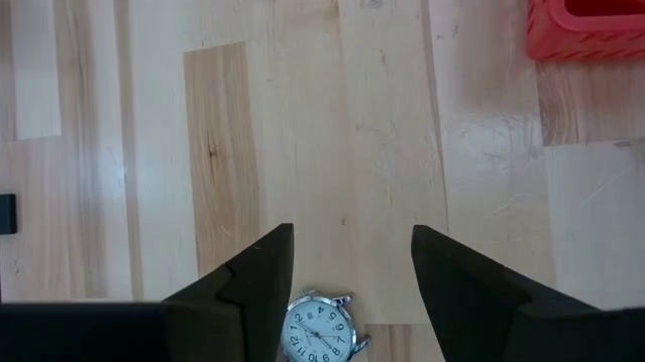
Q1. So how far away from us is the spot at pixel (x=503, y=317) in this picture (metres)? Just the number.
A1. 0.060

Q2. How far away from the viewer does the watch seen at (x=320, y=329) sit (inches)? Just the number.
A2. 6.2

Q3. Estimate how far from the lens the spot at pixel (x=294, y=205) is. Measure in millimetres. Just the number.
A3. 170

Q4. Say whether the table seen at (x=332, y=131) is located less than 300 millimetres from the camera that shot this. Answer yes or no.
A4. yes

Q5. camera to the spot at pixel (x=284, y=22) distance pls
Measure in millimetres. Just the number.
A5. 172

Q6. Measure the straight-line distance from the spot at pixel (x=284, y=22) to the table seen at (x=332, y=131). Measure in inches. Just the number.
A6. 2.5

